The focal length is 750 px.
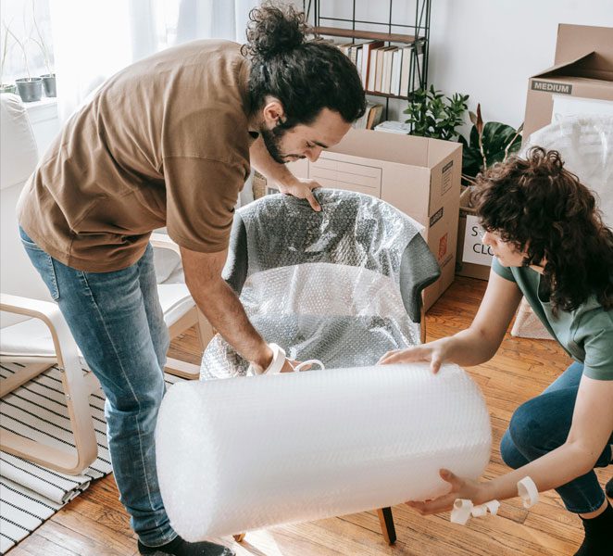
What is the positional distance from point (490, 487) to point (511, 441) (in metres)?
0.41

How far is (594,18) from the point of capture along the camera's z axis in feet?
9.55

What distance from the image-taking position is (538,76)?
8.20 ft

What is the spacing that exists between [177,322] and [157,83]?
0.94 meters

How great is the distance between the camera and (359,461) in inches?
44.9

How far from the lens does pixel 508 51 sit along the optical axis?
3.13 meters

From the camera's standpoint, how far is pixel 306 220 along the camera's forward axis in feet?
6.25

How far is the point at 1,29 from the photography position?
2414 mm

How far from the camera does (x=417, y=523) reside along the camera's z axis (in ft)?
5.81

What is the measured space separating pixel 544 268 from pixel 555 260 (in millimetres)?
34

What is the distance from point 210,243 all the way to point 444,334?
4.70 feet

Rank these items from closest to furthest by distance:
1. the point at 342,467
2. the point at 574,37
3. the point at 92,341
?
the point at 342,467 < the point at 92,341 < the point at 574,37

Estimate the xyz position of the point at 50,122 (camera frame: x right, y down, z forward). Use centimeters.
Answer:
(-87, -53, 255)

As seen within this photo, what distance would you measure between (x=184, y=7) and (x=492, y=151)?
52.9 inches

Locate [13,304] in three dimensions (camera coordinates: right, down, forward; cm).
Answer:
(-70, 6, 179)

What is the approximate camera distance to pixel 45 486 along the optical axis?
1.88 m

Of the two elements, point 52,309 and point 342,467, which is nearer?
point 342,467

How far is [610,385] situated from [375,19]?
8.17 ft

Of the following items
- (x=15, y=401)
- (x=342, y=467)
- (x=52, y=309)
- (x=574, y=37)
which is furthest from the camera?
(x=574, y=37)

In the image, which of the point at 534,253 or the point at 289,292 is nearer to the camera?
the point at 534,253

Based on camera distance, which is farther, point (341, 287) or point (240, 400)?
point (341, 287)

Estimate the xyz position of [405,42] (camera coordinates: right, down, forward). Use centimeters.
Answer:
(41, -98, 312)

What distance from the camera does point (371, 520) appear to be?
1.78 m
